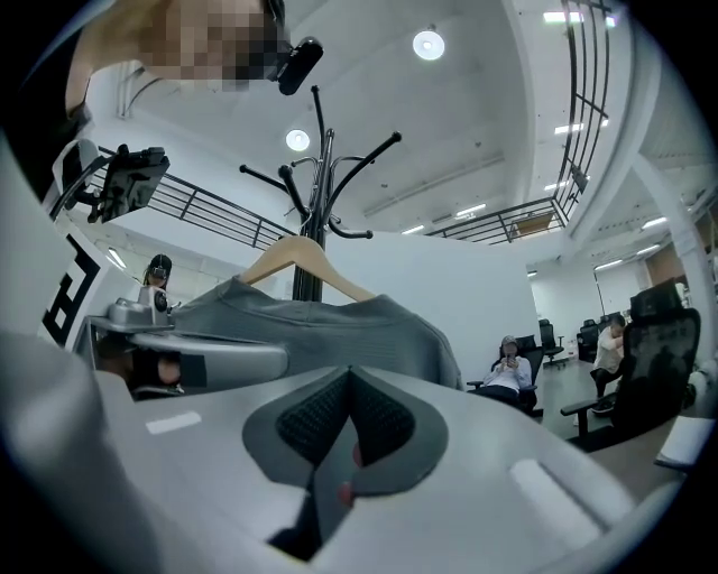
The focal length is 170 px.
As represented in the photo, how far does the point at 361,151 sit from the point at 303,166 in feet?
5.294

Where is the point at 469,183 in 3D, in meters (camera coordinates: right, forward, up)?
(3.588, 4.327, 3.222)

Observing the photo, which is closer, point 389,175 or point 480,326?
point 480,326

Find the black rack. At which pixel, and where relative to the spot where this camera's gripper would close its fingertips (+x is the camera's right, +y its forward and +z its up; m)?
(320, 167), offset (-0.086, 0.273, 0.353)

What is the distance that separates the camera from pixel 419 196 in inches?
202.34

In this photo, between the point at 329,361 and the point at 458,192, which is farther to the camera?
the point at 458,192

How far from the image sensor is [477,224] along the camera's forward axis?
358.5 cm

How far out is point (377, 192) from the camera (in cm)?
509.3

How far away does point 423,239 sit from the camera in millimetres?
2563

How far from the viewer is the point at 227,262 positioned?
2828 mm

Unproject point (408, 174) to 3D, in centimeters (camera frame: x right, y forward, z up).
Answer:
(157.4, 446.0, 332.4)

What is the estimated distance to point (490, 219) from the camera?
3405mm

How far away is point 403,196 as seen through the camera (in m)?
5.205

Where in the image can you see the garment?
(324,326)

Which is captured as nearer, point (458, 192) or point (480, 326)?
point (480, 326)

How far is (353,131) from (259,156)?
2475 millimetres

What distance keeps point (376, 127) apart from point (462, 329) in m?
4.724

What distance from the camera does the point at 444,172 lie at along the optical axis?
4.230m
